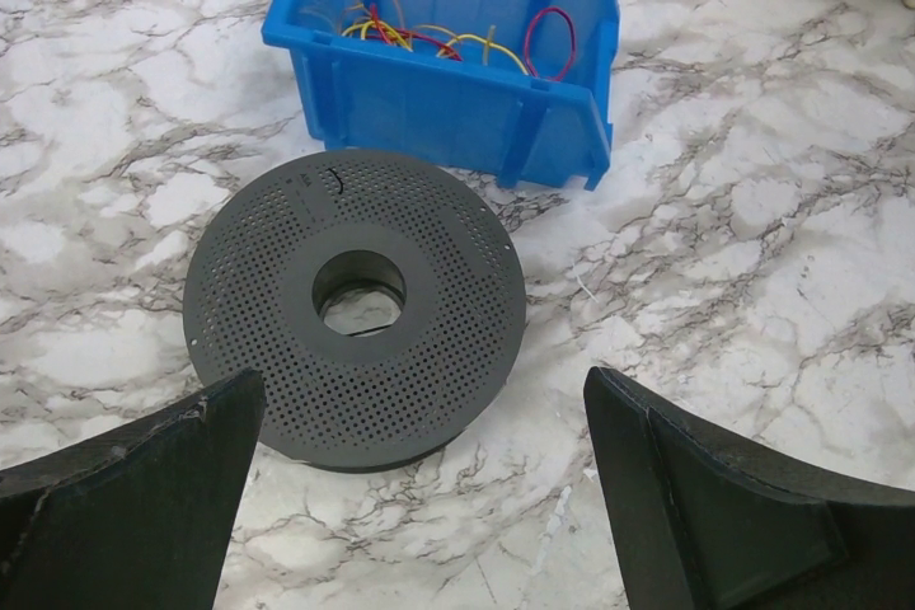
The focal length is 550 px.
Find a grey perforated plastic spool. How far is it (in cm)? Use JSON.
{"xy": [375, 397], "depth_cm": 30.4}
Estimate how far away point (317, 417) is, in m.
0.297
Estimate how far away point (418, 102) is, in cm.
36.7
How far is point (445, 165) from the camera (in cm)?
43.5
